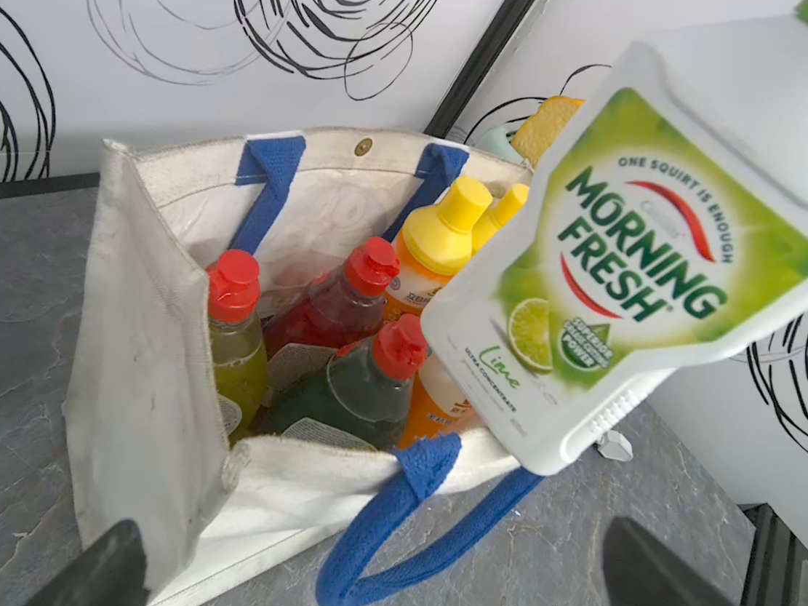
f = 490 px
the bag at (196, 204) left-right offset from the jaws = Left by 3.6 inches
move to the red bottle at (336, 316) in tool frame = Left by 0.9 inches, then down by 3.3 inches, then forward by 8.0 inches
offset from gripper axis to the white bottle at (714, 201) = Right by 3.9 inches, then up by 1.5 inches
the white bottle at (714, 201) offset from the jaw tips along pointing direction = 2.7 inches
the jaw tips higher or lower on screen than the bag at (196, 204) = Lower
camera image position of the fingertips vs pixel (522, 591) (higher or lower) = Higher
